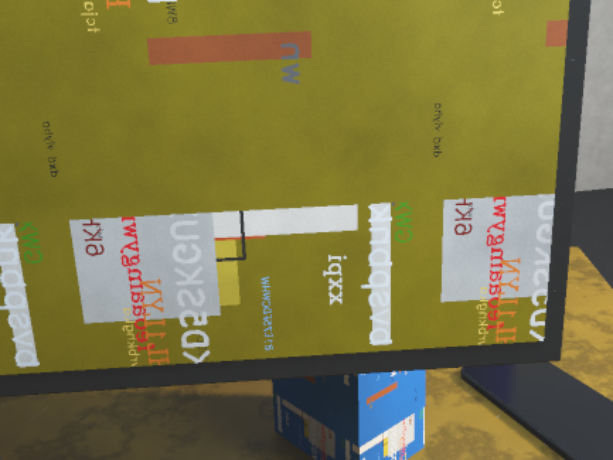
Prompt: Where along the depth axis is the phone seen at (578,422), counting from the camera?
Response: 0.474 metres

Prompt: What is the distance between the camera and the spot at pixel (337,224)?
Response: 0.279 metres

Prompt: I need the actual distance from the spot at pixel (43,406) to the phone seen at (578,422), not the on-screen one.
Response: 0.413 metres

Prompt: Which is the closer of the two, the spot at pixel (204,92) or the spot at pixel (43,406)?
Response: The spot at pixel (204,92)

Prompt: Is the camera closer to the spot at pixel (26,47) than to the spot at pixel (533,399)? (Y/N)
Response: Y

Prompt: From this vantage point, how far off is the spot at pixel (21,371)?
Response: 0.291 metres

